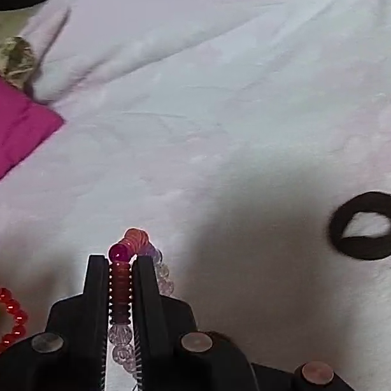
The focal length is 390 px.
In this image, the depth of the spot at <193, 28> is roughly 456 mm.
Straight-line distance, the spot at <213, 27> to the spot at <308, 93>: 196 mm.
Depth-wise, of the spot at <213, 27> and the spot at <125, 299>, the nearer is the spot at <125, 299>.
